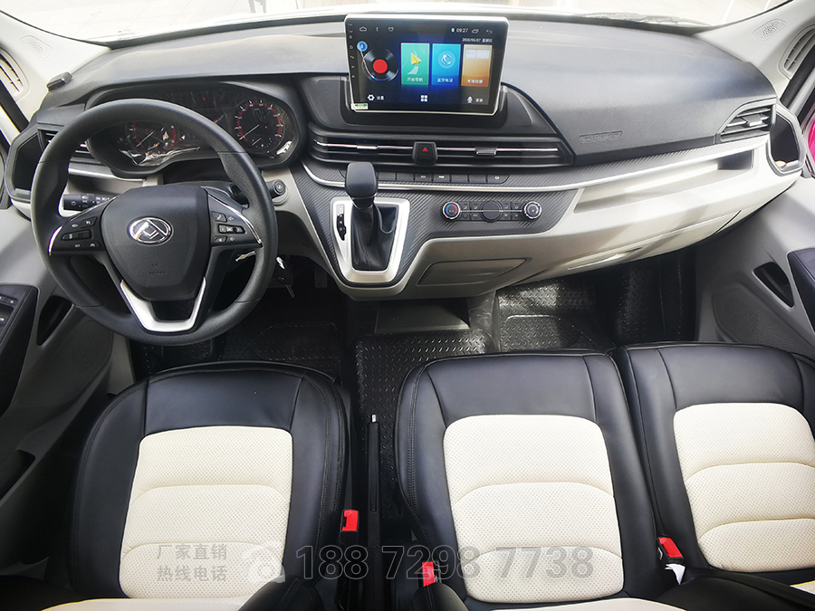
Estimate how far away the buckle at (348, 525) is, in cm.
116.2
